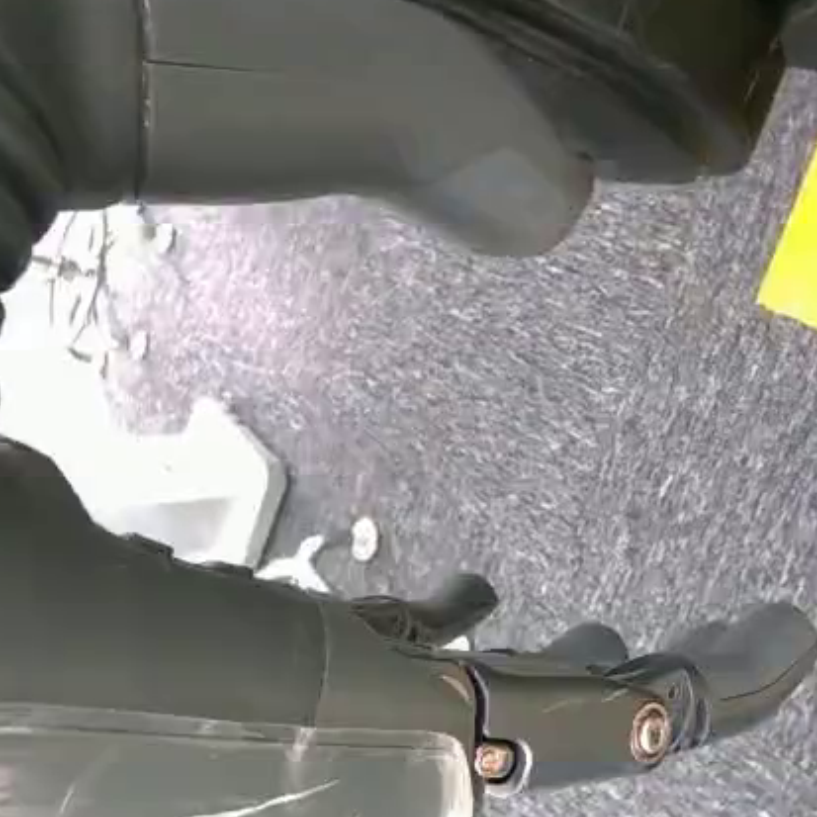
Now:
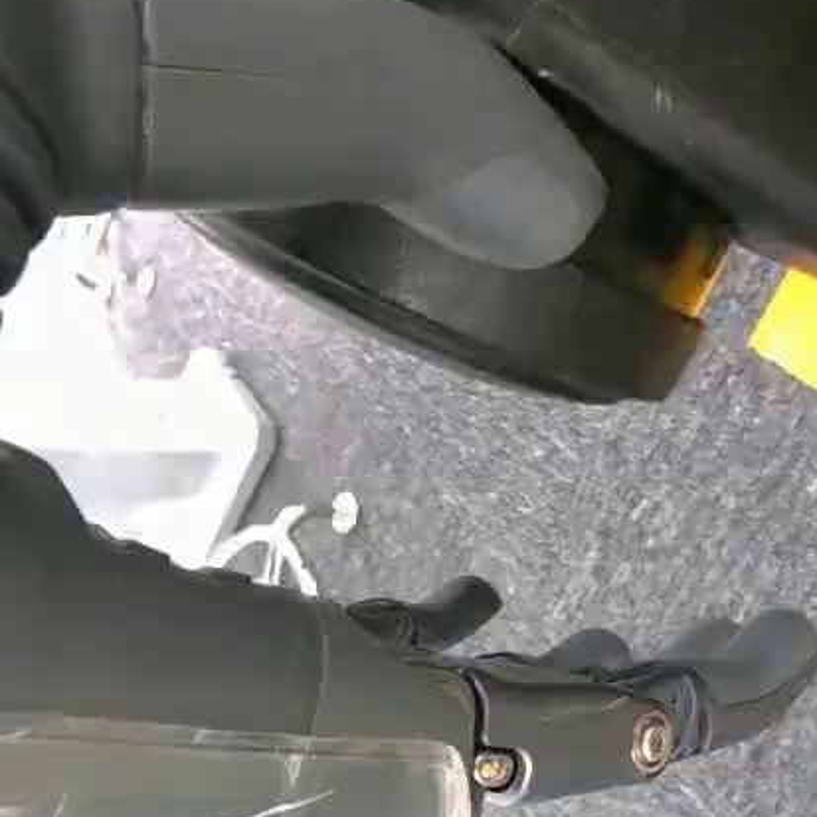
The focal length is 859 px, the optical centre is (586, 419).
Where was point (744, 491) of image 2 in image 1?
[771, 449]
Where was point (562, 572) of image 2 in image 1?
[595, 562]
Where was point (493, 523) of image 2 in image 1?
[517, 524]
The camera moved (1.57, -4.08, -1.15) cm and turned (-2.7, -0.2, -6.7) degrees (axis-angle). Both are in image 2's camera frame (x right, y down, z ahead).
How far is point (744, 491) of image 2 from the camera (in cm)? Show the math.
In image 1: (771, 449)
Lens distortion: small
Corrected for the turn = (771, 449) rotated by (2.7, 0.2, 6.7) degrees = (772, 430)
Disparity in y = 430 - 491 = -61 px
Pixels from centre = 430 - 419 = 11 px
Depth = (focal length * move down - pixels from centre * move ahead) / disparity = (859 * (-4.08) - 11 * (-1.15)) / (-61) = (-3504.72 - (-12.65)) / (-61) = -3492.07 / (-61) = 57.2 cm
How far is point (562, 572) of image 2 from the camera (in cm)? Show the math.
In image 1: (595, 562)
Lens distortion: small
Corrected for the turn = (595, 562) rotated by (2.7, 0.2, 6.7) degrees = (584, 521)
Disparity in y = 521 - 572 = -51 px
Pixels from centre = 521 - 419 = 102 px
Depth = (focal length * move down - pixels from centre * move ahead) / disparity = (859 * (-4.08) - 102 * (-1.15)) / (-51) = (-3504.72 - (-117.3)) / (-51) = -3387.42 / (-51) = 66.4 cm
